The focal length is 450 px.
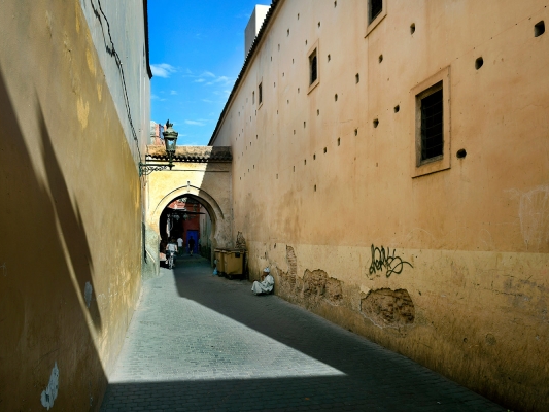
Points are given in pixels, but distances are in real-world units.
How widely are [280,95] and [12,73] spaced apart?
445 inches

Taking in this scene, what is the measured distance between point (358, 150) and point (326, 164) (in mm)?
1539

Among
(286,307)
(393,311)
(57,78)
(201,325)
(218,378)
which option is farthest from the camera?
(286,307)

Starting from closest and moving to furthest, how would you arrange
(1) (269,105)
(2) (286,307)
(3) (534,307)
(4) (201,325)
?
(3) (534,307) < (4) (201,325) < (2) (286,307) < (1) (269,105)

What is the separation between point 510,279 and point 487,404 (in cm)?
126

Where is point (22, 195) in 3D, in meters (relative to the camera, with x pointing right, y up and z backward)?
(-1.18, 0.05, -2.13)

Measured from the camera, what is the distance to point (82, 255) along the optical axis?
11.8 ft

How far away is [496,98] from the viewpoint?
15.1 feet

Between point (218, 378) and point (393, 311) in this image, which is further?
point (393, 311)

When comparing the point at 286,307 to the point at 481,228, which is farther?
the point at 286,307

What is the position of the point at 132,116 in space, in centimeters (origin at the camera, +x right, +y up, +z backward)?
(-298, 187, -951)

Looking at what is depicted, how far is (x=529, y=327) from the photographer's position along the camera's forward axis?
4.06 meters

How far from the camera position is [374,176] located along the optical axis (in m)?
7.08

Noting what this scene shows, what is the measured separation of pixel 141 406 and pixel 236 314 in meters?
5.31

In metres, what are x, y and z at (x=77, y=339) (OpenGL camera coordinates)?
(-1.48, -1.00, -3.41)

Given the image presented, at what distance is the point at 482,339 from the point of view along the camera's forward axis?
4.63 metres

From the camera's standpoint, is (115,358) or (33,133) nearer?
(33,133)

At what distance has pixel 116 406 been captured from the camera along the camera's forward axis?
4438 mm

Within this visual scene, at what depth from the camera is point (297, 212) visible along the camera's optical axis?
432 inches

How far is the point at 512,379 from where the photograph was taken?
421cm

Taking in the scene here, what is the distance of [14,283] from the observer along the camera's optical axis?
79.0 inches

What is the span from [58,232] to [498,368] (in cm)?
415

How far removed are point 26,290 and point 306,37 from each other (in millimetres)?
9738
